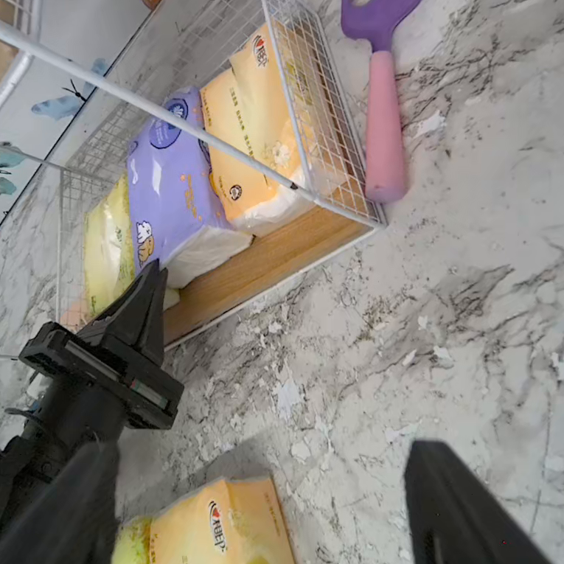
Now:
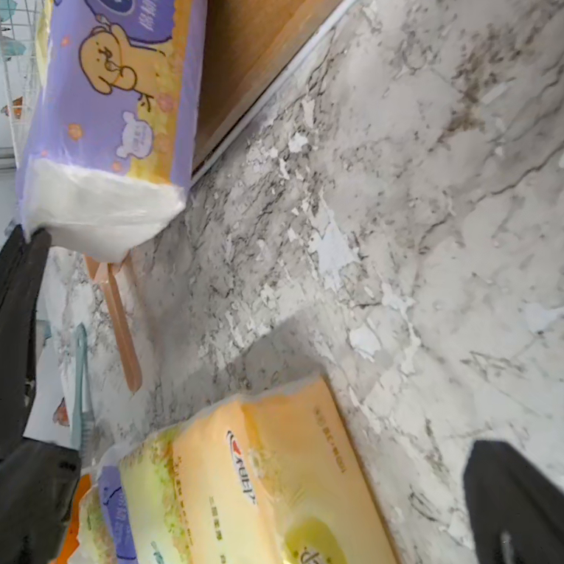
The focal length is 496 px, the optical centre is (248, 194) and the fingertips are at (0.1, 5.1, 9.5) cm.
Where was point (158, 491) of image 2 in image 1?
[132, 562]
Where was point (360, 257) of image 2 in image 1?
[305, 400]
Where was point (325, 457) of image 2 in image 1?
[269, 524]
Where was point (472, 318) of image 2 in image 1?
[361, 436]
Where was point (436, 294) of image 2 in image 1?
[345, 422]
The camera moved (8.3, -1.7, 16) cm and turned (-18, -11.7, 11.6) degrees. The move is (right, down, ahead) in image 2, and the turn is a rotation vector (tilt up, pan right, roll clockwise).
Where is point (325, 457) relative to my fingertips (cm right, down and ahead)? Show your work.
In image 1: (269, 524)
Lens distortion: small, but non-square pixels can throw off triangulation
Depth by eye: about 19.6 cm
Right of the camera: about 3.0 cm
Down from the camera: about 9.7 cm
From the fingertips = (right, down, depth) - fingertips = (3.0, 9.7, 19.6) - (0.1, 5.1, 9.5) = (2.9, 4.6, 10.1) cm
If I closed now, would that point be between the fingertips? no
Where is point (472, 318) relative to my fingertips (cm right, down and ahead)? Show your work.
In image 1: (361, 436)
Lens distortion: small, but non-square pixels can throw off triangulation
Depth by eye: about 15.4 cm
Right of the camera: about 7.0 cm
Down from the camera: about 3.6 cm
From the fingertips = (right, down, depth) - fingertips = (7.0, 3.6, 15.4) - (0.1, 5.1, 9.5) = (6.9, -1.5, 5.9) cm
If I closed now, would that point be between the fingertips? no
